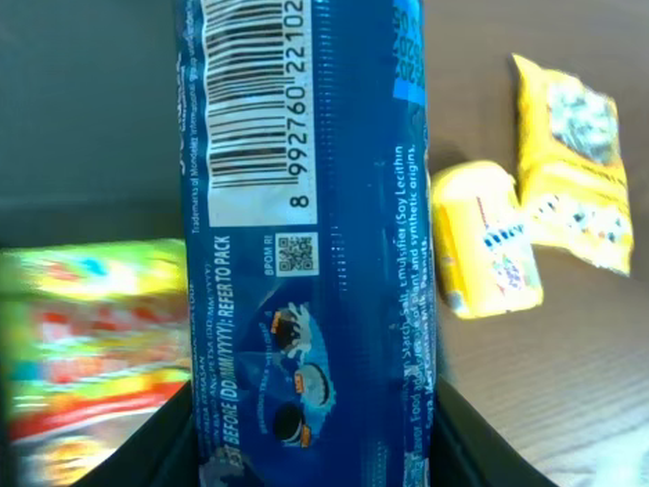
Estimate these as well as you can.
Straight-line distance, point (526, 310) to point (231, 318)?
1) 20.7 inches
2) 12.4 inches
2
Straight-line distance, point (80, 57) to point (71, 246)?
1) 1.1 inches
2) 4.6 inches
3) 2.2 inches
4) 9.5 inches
2
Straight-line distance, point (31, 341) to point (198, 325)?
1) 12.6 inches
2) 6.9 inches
2
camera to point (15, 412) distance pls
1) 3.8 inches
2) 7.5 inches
2
